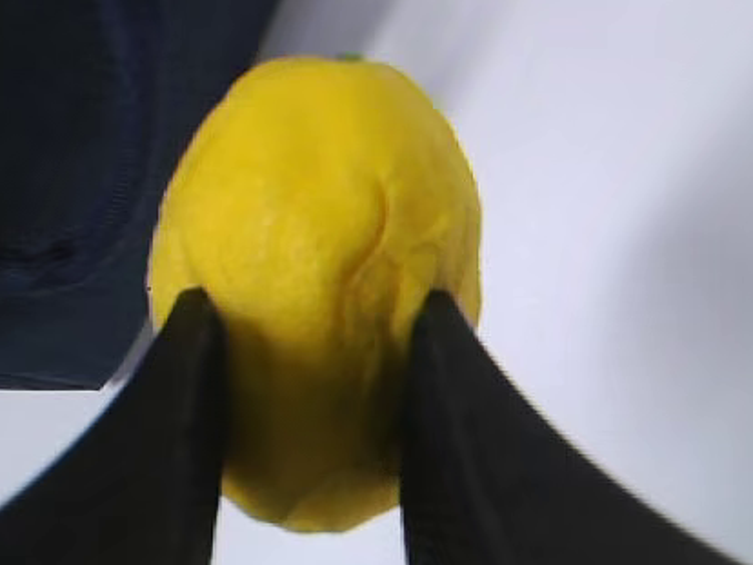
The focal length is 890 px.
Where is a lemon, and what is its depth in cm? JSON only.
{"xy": [319, 209], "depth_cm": 10.4}
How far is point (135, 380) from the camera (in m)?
0.093
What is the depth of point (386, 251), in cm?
10.7
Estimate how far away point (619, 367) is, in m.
0.265
